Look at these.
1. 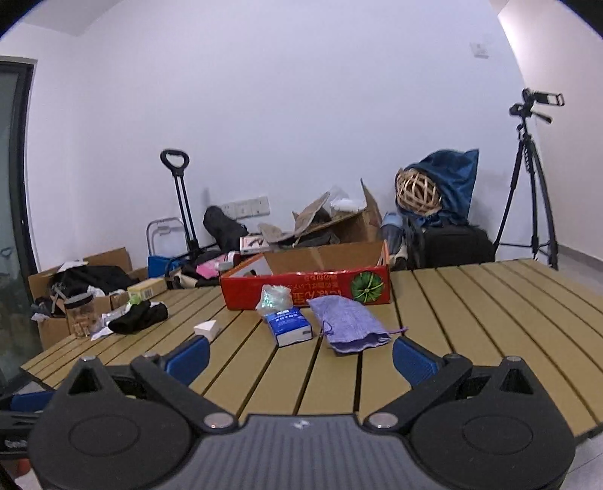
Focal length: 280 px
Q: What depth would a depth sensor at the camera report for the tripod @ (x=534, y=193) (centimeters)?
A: Close to 77cm.
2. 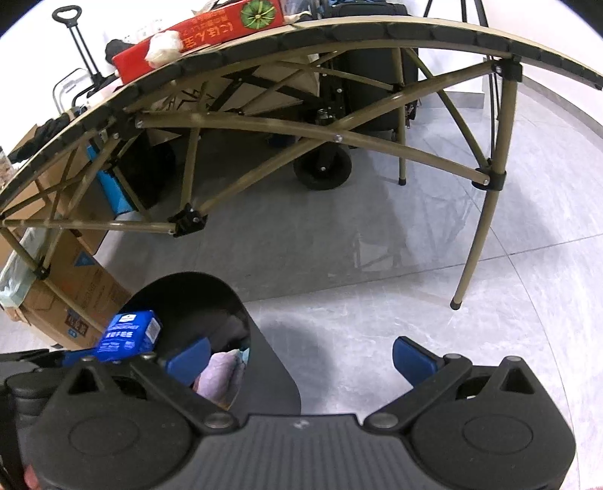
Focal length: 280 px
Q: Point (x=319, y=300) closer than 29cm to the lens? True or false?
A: False.
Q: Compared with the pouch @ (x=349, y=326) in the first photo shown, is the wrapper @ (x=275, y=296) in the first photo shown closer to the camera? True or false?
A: False.
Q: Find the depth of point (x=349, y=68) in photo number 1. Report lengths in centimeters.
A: I'd estimate 105cm.
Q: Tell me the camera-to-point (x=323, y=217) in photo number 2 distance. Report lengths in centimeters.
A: The camera is 75cm from point (x=323, y=217) in photo number 2.
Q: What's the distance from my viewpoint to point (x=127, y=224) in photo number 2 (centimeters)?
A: Roughly 32cm.
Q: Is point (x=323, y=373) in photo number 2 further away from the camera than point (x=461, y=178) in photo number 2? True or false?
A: False.
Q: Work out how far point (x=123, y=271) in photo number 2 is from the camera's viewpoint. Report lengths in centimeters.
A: I'd say 81cm.
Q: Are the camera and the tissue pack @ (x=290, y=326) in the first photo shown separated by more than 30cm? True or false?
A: True.
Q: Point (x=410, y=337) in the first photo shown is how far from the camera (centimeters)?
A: Somewhere near 36cm.
